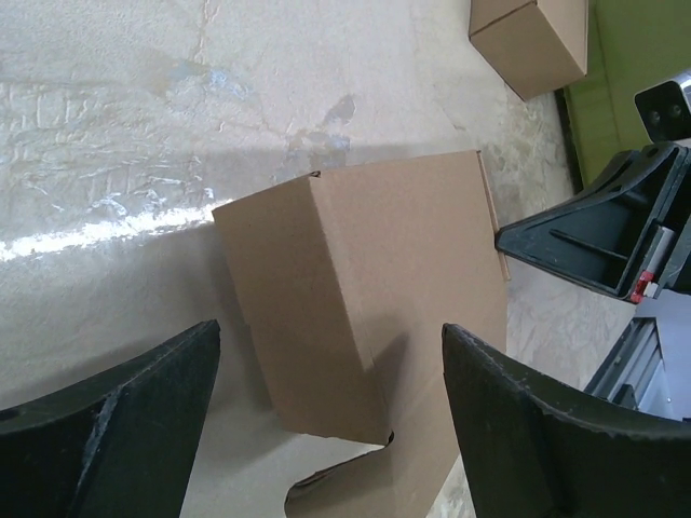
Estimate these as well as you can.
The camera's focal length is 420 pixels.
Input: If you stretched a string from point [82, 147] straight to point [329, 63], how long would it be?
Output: 0.152 m.
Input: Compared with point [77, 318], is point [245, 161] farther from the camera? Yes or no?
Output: Yes.
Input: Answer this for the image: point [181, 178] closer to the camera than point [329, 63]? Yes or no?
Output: Yes.
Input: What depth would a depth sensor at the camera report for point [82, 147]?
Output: 0.163 m.
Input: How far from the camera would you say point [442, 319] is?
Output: 0.192 m.
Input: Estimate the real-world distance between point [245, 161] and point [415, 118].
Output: 0.151 m.
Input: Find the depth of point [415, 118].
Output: 0.310 m.
